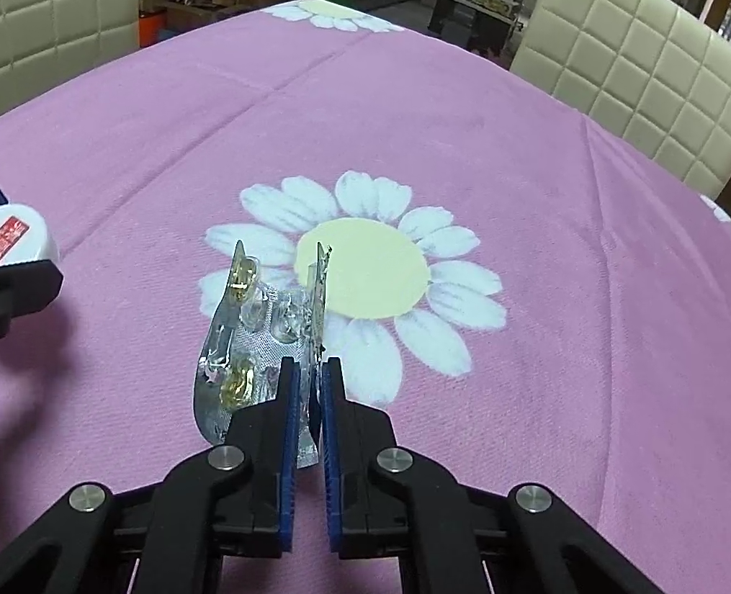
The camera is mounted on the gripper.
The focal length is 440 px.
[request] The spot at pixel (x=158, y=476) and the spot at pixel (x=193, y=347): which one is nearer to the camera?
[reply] the spot at pixel (x=158, y=476)
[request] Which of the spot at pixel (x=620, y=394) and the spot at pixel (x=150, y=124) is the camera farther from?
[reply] the spot at pixel (x=150, y=124)
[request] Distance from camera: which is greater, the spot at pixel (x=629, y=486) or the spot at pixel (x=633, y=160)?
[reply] the spot at pixel (x=633, y=160)
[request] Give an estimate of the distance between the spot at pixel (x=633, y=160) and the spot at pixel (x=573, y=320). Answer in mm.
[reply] 299 mm
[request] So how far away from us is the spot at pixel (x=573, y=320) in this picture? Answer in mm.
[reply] 214 mm
